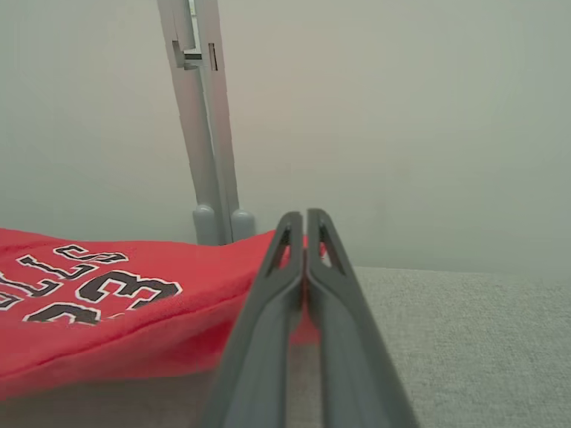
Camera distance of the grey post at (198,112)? 54.5 cm
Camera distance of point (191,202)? 64.3 cm
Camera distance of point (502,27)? 42.1 cm
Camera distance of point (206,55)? 48.9 cm
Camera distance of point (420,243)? 61.6 cm
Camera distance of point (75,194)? 66.7 cm
